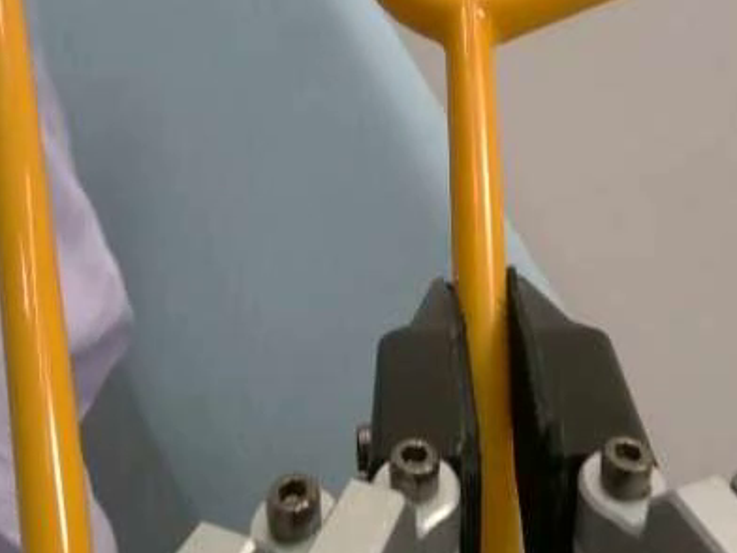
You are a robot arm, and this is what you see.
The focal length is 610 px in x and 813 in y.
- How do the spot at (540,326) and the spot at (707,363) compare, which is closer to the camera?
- the spot at (540,326)
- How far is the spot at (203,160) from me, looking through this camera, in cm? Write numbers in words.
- sixty-three centimetres
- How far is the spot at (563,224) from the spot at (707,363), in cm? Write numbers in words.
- seventeen centimetres
